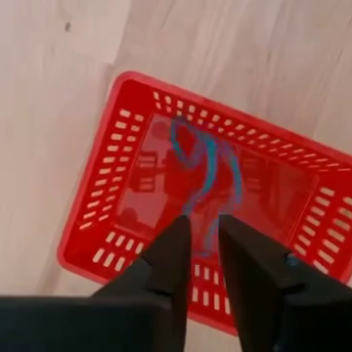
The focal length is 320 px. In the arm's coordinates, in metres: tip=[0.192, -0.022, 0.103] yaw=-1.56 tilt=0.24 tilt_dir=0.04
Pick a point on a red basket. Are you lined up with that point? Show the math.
Red basket: at (103, 191)
Going straight down, the gripper lands at: (190, 189)
Offset right in the picture ≈ -0.054 m
Offset up in the picture ≈ 0.003 m
Picture right, in the arm's axes = (cos(yaw), sin(yaw)) = (cos(-1.56), sin(-1.56)) = (0.011, -1.000)
Picture up, in the arm's axes = (-sin(yaw), cos(yaw)) = (1.000, 0.011)
Move = offset right × picture right + offset up × picture up = -0.054 × (0.011, -1.000) + 0.003 × (1.000, 0.011) = (0.002, 0.054) m
Target = tip + move = (0.192, -0.022) + (0.002, 0.054) = (0.194, 0.032) m
Distance to move = √(0.002² + 0.054²) = 0.054 m
Lined up (within 0.02 m)? 0.054 ≥ 0.02, so no
